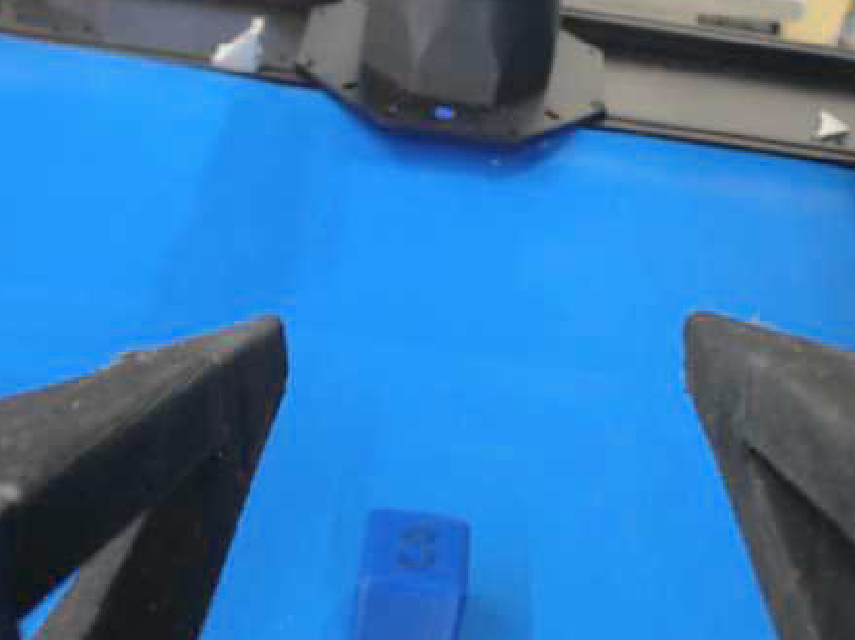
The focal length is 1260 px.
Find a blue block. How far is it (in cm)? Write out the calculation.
Pixel: (416, 553)
Edge pixels: (358, 582), (465, 595)
Size in pixels = √((465 − 358)² + (595 − 582)²) = 108 px
True size ≈ 3.8 cm
Depth = focal length × true size / size in pixels = 1260 × 3.8 / 108 = 44.3 cm
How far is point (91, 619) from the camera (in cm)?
11.9
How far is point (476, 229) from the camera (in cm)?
69.0
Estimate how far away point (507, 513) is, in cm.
53.2
